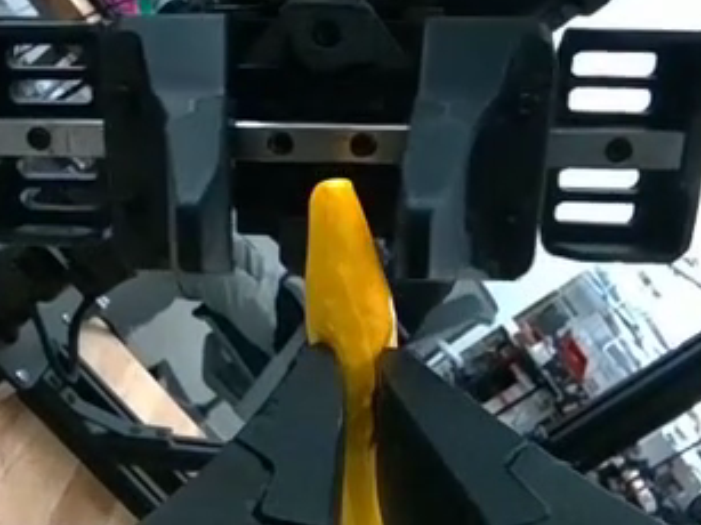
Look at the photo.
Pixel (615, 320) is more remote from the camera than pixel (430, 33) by 158.8 inches.
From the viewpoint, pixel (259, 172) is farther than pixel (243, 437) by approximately 4.6 inches.
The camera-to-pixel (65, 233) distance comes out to 7.7 inches.
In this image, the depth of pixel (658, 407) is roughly 22.1 inches.
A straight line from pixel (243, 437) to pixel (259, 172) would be 4.9 inches long.
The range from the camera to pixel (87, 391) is 23.5 inches.
